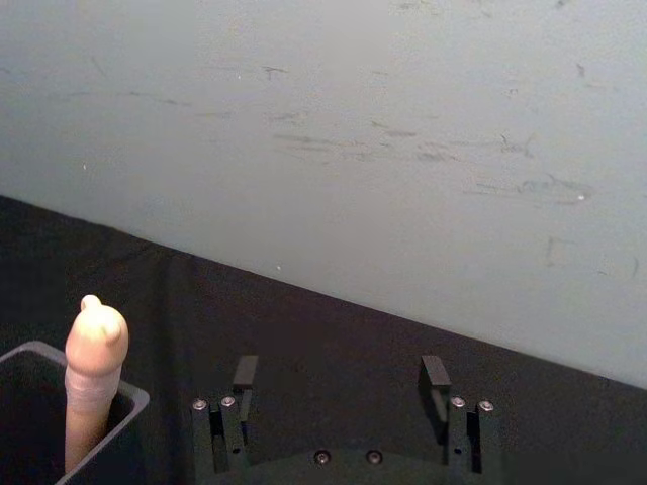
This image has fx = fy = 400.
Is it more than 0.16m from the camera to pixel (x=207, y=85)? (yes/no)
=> yes
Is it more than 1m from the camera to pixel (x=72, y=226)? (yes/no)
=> no
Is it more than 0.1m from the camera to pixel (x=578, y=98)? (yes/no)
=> yes
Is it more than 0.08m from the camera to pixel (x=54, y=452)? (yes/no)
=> yes
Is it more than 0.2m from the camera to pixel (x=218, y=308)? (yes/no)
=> yes
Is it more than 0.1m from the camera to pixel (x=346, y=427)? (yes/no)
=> yes
